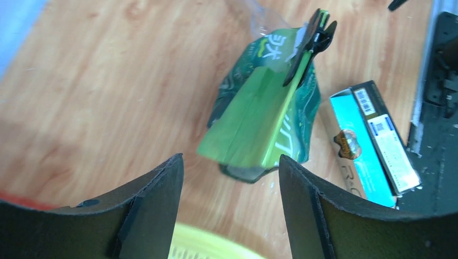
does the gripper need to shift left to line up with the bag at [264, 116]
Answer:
No
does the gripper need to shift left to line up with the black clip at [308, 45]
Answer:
No
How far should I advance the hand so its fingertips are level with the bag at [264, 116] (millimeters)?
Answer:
~77 mm
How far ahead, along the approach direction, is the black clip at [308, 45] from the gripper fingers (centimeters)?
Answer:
~12.6 cm
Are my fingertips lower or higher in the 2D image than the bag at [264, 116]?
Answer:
Lower
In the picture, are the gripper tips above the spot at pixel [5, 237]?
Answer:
Yes
